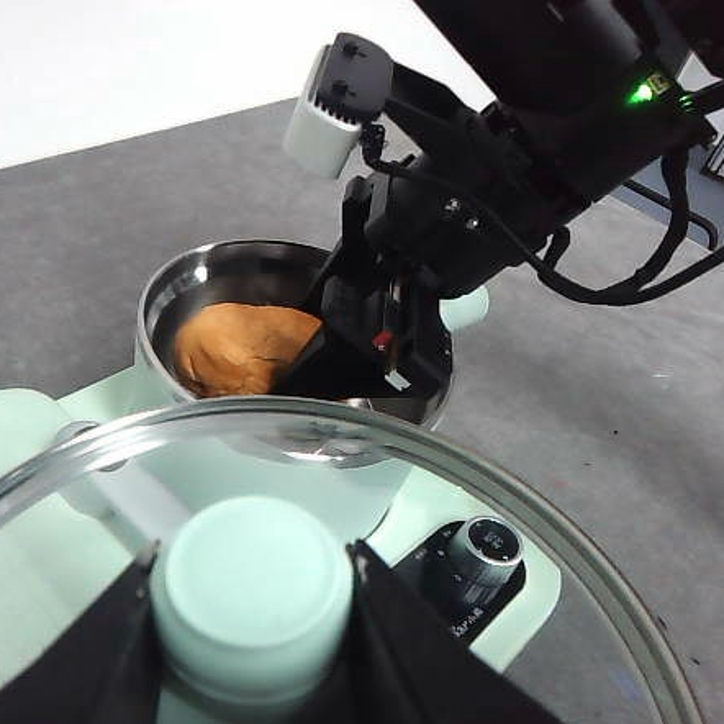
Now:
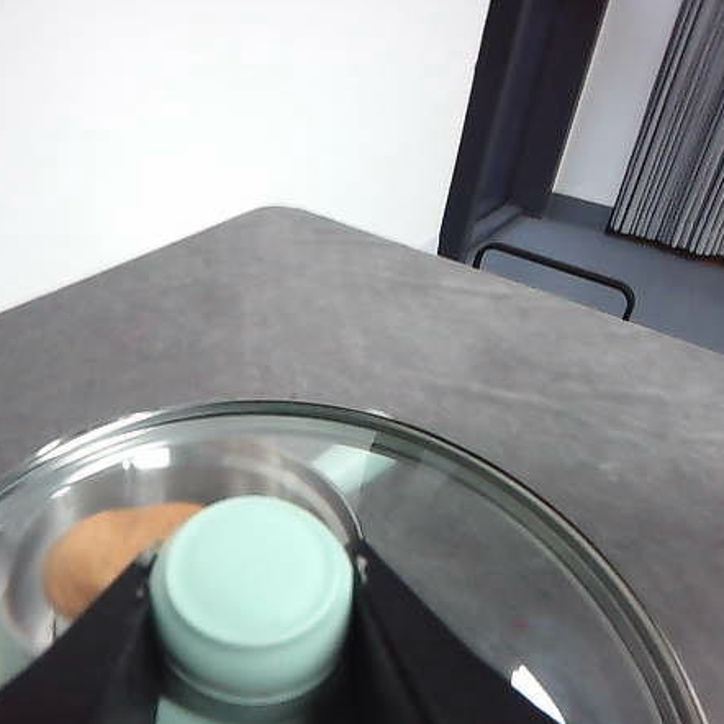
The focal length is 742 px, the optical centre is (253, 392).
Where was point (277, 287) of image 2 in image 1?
hidden
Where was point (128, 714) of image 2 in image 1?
on the gripper
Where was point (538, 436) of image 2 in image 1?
[602, 339]
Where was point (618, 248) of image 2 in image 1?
[711, 189]
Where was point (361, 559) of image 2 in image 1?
on the gripper
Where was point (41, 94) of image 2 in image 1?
out of view
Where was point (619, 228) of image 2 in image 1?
[717, 170]
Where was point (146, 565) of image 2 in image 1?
on the gripper
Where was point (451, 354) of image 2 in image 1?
hidden
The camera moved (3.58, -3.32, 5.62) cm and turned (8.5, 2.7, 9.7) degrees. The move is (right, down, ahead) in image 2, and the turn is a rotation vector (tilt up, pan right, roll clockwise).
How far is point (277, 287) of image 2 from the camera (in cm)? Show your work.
In image 1: hidden, so can't triangulate
Depth ~ 80.3 cm
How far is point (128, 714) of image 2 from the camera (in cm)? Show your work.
In image 1: it moves with the camera, so can't triangulate
Depth ~ 8.9 cm
